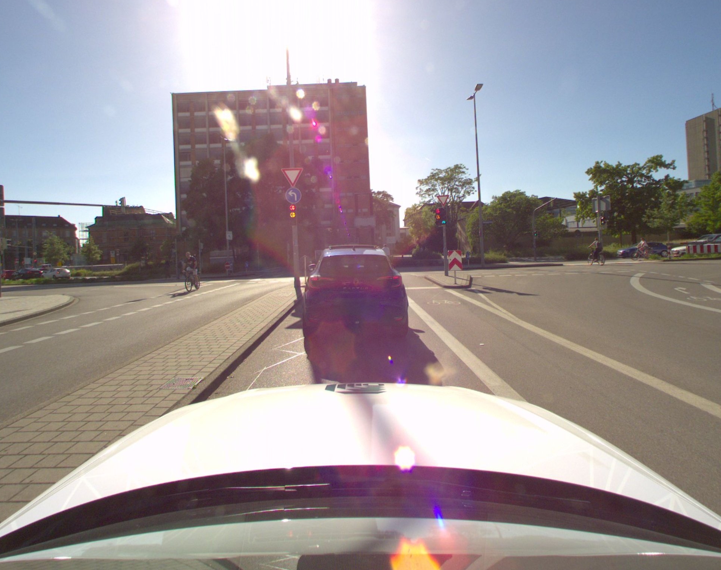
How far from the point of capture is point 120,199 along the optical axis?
25.9m

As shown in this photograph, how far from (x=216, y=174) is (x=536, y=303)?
158ft

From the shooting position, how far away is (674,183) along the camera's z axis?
4198cm

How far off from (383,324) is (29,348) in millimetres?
6380

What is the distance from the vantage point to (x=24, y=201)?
1965 cm

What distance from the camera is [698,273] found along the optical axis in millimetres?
14244

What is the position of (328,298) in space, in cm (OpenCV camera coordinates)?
(-54, 20, 582)

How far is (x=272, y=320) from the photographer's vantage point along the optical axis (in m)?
7.31

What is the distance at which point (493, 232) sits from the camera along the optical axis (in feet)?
146

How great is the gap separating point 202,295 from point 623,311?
43.5 feet

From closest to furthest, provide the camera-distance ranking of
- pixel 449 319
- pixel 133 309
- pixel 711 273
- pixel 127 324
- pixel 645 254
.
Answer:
1. pixel 449 319
2. pixel 127 324
3. pixel 133 309
4. pixel 711 273
5. pixel 645 254

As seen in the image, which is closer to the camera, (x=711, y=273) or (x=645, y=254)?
(x=711, y=273)

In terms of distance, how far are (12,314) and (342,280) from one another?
11923 mm

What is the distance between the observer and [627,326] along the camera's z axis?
6.91 metres

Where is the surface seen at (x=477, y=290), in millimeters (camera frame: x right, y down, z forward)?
(3904, 157, 12383)

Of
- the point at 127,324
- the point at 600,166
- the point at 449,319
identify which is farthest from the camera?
the point at 600,166

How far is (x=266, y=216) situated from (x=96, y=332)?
1743 inches

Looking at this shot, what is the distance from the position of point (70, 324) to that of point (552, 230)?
47497 millimetres

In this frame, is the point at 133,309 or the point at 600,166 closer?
the point at 133,309

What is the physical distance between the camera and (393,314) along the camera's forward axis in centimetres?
586

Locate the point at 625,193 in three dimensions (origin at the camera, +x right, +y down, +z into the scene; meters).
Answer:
(31.81, -10.94, 43.69)

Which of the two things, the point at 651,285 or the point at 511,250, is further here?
the point at 511,250

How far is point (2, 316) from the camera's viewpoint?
35.1 ft
